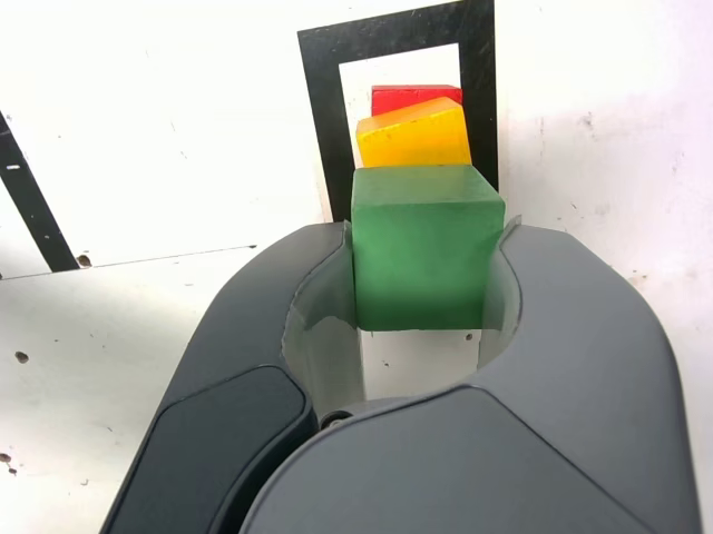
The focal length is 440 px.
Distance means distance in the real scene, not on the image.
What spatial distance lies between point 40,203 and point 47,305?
0.075 m

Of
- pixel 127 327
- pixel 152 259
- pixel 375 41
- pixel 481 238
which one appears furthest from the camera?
pixel 127 327

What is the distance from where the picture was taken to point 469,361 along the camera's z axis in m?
0.303

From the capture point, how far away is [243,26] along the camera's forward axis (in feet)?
0.708

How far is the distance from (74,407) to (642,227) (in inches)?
16.46

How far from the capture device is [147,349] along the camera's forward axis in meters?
0.307

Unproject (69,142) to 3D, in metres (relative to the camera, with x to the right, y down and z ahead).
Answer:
(-0.161, -0.071, 0.244)

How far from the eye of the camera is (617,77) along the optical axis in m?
0.221

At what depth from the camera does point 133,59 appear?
0.224 metres

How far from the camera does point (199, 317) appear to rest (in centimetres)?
29.4

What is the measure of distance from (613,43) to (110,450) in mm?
443

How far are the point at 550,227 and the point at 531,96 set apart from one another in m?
0.077

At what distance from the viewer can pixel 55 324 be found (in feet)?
0.984

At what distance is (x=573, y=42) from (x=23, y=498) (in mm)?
542

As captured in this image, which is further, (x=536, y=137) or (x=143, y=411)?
(x=143, y=411)

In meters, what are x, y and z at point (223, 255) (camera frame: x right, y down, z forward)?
(-0.081, -0.008, 0.272)

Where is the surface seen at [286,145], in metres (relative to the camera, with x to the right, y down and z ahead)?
(-0.037, -0.068, 0.241)

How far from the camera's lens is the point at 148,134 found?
0.790 feet

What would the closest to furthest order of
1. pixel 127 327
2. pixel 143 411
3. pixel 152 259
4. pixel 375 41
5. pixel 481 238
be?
pixel 481 238, pixel 375 41, pixel 152 259, pixel 127 327, pixel 143 411

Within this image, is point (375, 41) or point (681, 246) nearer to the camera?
point (375, 41)

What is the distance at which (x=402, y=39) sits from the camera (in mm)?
217

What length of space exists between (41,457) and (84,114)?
11.66 inches
